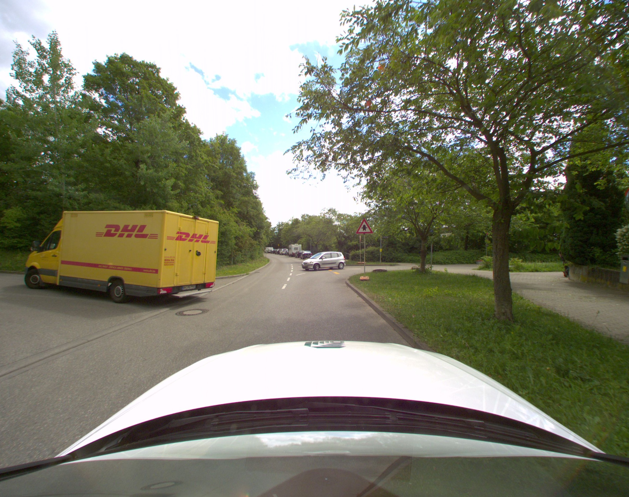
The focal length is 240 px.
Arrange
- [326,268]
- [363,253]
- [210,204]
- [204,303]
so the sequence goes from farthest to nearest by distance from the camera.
[363,253]
[326,268]
[210,204]
[204,303]

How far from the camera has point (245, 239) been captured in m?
22.1

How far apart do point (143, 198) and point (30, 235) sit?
17.6 feet

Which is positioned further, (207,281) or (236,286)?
(236,286)

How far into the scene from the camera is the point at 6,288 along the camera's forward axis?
8.59 meters

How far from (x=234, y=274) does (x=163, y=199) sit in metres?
8.05

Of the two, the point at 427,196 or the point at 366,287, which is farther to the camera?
the point at 366,287

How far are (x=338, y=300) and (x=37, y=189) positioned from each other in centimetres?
1663

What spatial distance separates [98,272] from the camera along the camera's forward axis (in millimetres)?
7552

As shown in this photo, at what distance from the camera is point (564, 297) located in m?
6.94

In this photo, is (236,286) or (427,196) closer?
(427,196)

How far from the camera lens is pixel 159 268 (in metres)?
6.65

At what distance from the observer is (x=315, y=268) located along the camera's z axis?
1954cm

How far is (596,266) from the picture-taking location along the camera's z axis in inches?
370

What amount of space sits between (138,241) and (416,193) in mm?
7799

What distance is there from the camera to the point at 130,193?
51.4ft

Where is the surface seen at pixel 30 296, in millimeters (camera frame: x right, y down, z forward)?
(-8747, 1458, 7760)

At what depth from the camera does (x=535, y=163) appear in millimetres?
4233

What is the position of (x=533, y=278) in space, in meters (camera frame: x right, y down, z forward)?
(10.66, 1.46, 11.58)

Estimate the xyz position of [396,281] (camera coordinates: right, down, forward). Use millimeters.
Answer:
(3697, 1458, 10874)

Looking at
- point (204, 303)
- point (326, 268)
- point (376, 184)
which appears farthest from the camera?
point (326, 268)

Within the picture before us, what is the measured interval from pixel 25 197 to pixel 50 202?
220cm

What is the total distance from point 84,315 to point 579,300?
12712 mm
